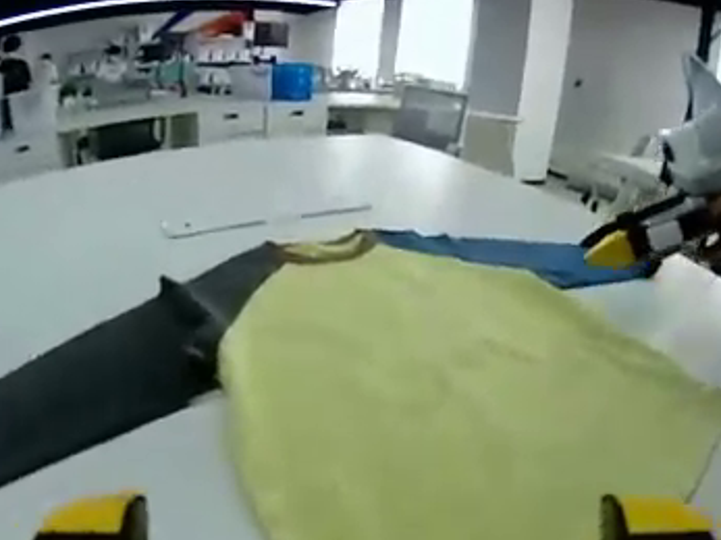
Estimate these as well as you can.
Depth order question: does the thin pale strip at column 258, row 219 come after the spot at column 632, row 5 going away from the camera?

no

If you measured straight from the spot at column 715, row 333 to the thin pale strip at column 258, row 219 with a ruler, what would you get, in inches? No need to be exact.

about 24in

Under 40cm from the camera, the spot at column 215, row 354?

yes

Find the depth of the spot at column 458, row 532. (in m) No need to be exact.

about 0.19m

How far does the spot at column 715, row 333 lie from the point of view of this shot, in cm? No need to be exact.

about 40cm

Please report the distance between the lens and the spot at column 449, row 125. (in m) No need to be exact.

about 2.81m

